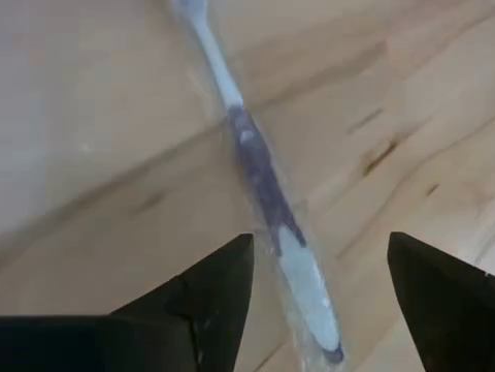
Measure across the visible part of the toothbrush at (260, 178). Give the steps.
True span ≈ 1.3 cm
Edge pixels: (248, 184), (275, 173)
Span in pixels = sqrt((275 - 248)^2 + (184 - 173)^2) = 29 px
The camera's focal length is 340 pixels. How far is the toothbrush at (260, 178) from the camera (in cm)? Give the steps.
Depth = focal length * true span / span in pixels = 340 * 1.3 / 29 = 15.2 cm
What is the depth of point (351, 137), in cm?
16.6
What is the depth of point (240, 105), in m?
0.136
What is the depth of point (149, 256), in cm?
11.7
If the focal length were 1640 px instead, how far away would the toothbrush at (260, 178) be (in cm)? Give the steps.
Depth = focal length * true span / span in pixels = 1640 * 1.3 / 29 = 73.5 cm
